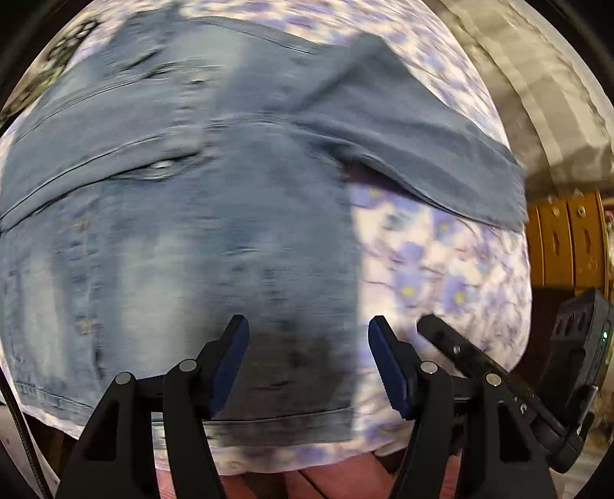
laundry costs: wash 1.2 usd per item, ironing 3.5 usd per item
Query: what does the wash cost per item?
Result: 1.2 usd
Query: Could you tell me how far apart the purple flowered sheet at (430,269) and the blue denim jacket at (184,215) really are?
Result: Approximately 26.3 cm.
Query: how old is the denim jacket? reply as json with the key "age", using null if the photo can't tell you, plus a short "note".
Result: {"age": null, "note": "can't tell the jacket's age from a photo"}
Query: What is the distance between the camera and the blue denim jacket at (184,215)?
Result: Somewhere near 19.0 cm.
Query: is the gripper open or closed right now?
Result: it's open
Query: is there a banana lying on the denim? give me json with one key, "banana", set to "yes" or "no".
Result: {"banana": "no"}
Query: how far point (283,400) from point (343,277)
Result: approx 13.1 cm
